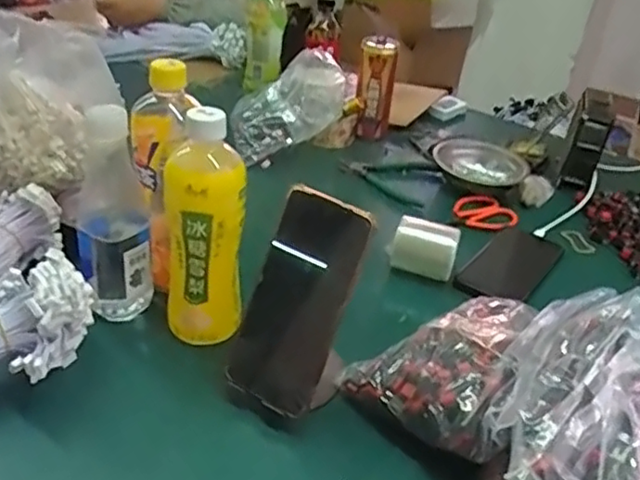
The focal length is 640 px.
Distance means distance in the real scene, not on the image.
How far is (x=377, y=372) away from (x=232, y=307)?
138mm

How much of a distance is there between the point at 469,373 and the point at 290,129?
0.489m

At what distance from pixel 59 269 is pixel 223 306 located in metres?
0.134

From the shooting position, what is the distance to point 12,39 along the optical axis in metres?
0.610

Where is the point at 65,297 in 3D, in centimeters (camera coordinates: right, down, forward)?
(-19.1, 4.4, 48.4)

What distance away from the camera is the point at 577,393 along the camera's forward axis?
1.296ft

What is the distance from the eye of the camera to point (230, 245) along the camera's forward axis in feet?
1.704

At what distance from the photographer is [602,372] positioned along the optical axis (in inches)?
15.89

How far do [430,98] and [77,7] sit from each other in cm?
97.4

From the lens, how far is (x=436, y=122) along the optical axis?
1.039m

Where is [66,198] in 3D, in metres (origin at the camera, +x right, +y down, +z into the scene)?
(-0.269, -0.044, 0.684)

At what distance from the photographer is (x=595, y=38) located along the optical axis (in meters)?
1.865

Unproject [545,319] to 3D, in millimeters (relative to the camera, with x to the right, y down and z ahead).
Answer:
(158, 55, 450)

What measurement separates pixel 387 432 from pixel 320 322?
0.346 feet

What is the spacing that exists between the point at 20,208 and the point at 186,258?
0.209m

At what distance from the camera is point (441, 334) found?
520 mm

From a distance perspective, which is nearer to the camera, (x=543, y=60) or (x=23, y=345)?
(x=23, y=345)

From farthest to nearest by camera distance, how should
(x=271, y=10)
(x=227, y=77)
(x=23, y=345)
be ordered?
(x=227, y=77)
(x=271, y=10)
(x=23, y=345)

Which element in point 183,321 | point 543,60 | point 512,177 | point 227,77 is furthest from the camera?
point 543,60

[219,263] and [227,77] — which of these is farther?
[227,77]

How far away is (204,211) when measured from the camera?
48.8cm

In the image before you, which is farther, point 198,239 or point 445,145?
point 445,145

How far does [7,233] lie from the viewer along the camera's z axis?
59.5cm
